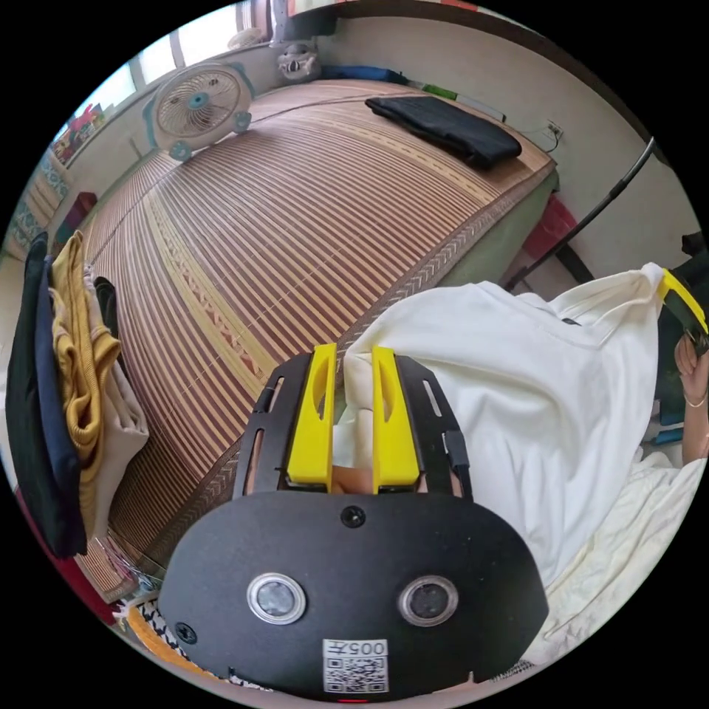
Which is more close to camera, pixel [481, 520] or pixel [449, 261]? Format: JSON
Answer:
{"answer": "pixel [481, 520]"}
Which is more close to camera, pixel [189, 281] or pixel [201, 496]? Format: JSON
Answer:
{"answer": "pixel [201, 496]"}
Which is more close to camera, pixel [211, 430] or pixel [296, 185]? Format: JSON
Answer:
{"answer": "pixel [211, 430]"}
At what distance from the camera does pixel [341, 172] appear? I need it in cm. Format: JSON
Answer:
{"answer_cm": 29.1}
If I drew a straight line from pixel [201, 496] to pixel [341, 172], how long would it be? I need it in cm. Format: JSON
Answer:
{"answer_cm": 56.6}
